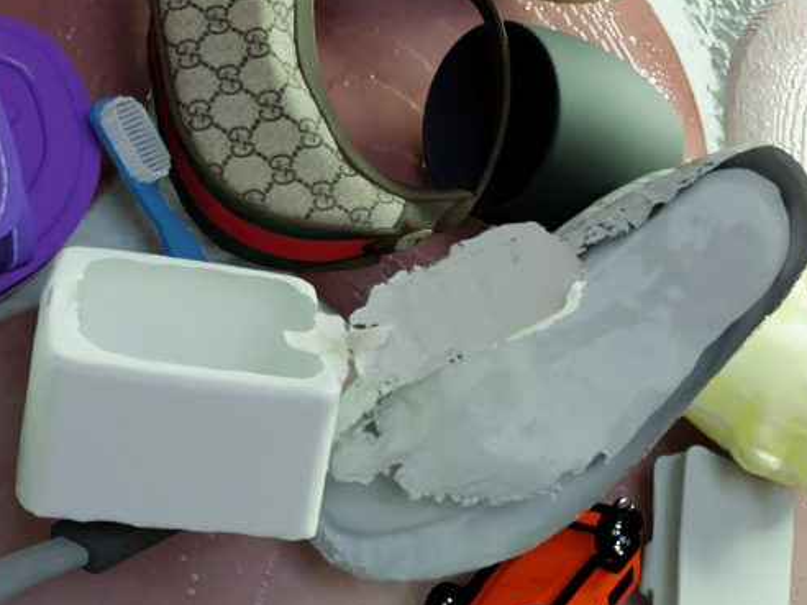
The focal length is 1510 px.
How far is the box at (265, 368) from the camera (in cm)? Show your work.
Opposite edges: (35, 329), (577, 304)
Actual size ≈ 18.2 cm
Apparent size = √((577 − 35)² + (329 − 304)²) = 543 px
Depth = focal length × actual size ÷ apparent size = 1510 × 18.2 ÷ 543 = 50.6 cm
